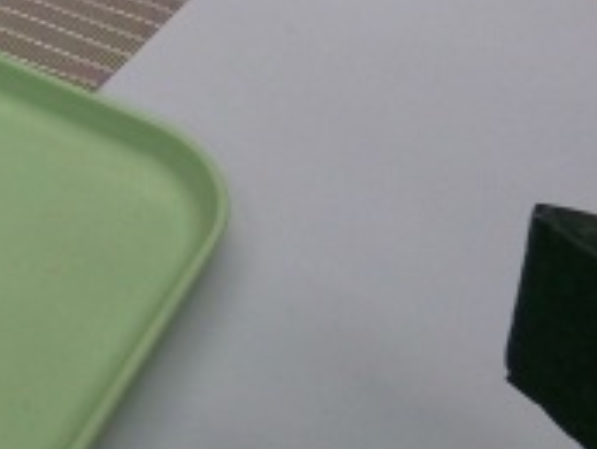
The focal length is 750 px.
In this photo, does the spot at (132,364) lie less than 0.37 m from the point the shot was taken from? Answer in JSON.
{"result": true}
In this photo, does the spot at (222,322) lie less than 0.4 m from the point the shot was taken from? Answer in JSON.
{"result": true}
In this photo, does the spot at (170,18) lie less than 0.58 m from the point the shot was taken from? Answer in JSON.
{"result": true}
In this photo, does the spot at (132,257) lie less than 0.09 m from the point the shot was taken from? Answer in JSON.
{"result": false}
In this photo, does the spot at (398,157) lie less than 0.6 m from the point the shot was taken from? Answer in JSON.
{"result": true}
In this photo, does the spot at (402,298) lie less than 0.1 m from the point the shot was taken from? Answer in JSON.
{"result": false}
